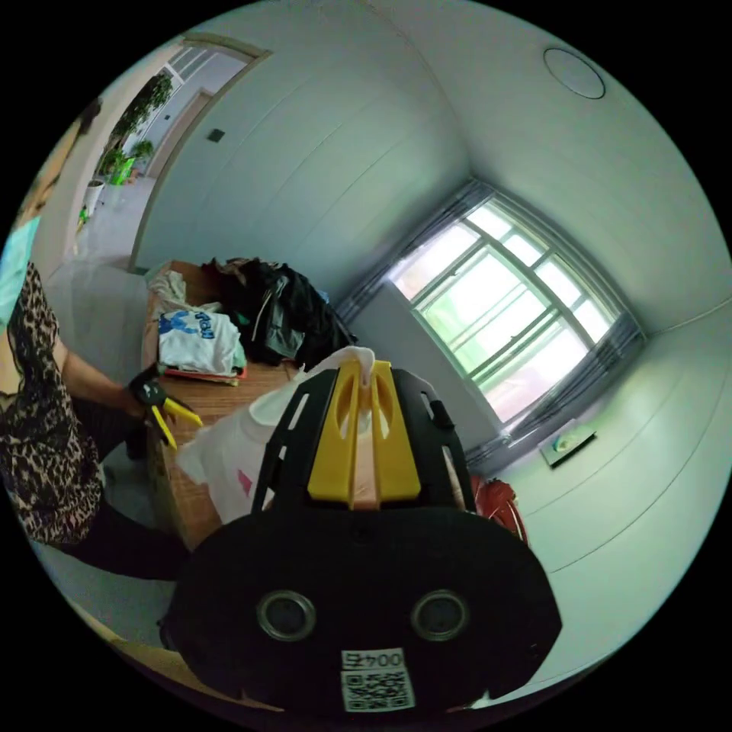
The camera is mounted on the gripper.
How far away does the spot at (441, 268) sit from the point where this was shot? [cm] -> approx. 267 centimetres
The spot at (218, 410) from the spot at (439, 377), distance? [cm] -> approx. 228 centimetres
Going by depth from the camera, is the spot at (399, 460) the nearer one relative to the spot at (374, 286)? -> yep
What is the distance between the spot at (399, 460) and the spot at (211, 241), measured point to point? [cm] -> approx. 253 centimetres
